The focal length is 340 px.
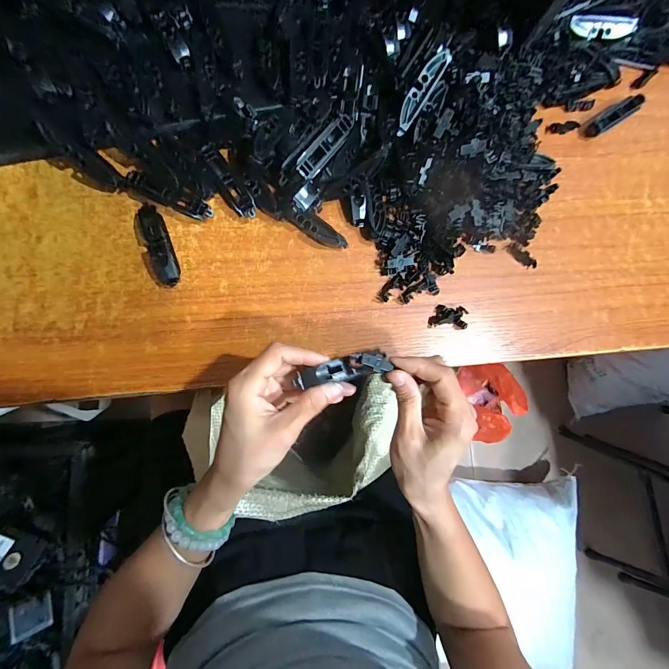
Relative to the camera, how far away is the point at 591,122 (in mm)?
386

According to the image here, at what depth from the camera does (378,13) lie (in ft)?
1.118

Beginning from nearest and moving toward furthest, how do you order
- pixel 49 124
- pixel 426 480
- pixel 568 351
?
1. pixel 426 480
2. pixel 49 124
3. pixel 568 351

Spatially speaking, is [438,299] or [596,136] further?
[596,136]

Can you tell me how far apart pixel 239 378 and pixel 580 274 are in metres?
0.379

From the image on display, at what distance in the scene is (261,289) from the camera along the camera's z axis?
1.083 ft

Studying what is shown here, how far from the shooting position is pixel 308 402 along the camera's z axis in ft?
0.805

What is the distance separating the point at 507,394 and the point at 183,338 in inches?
27.58

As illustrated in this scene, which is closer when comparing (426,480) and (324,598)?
(426,480)

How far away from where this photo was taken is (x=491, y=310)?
0.358m

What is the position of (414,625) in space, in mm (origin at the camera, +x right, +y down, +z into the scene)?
(80, 291, 337)

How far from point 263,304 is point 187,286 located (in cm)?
7.4

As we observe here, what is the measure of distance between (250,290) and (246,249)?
0.042 meters

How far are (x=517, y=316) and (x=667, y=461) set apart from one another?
1.209m

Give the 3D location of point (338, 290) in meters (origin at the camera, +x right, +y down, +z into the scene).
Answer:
(0.005, -0.045, 0.339)

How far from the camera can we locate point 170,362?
30.9cm

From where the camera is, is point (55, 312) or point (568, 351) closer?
point (55, 312)

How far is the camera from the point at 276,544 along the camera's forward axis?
37.5cm

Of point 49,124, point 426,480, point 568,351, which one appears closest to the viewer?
point 426,480

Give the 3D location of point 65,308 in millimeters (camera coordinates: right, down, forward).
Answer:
(-244, -23, 304)

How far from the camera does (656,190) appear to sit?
39.8 centimetres

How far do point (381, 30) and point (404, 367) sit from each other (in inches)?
13.56

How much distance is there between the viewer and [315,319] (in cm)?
33.3
